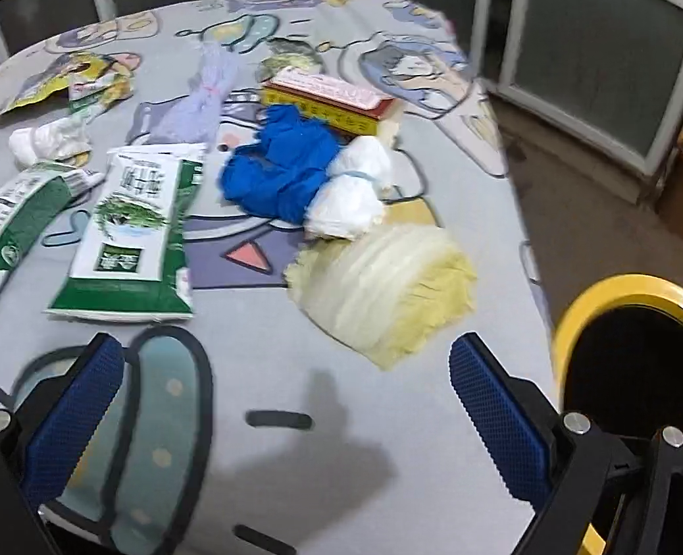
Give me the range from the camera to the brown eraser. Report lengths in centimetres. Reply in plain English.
I can't see the brown eraser here.
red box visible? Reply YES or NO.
YES.
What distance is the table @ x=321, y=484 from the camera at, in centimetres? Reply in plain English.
The distance between the lens and the table @ x=321, y=484 is 16.9 cm.
